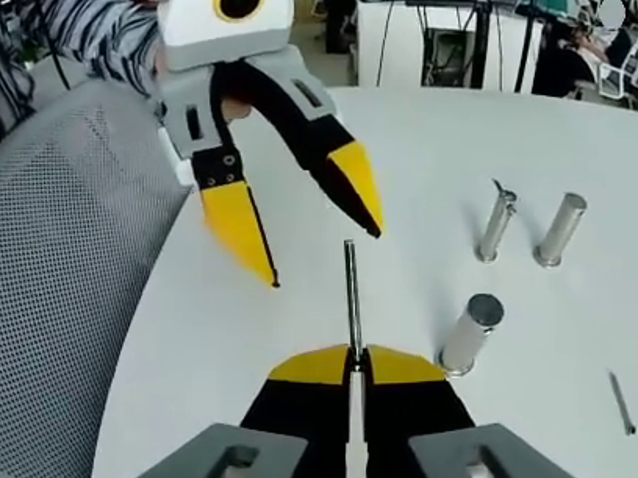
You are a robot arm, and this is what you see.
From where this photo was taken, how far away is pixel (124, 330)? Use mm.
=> ~242 mm
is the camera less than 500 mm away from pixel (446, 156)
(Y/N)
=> Y
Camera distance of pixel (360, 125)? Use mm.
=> ~404 mm
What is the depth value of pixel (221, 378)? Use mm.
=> ~190 mm
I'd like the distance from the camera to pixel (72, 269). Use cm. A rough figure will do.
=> ~21 cm
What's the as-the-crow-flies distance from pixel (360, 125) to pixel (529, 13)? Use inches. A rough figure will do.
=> ~63 in
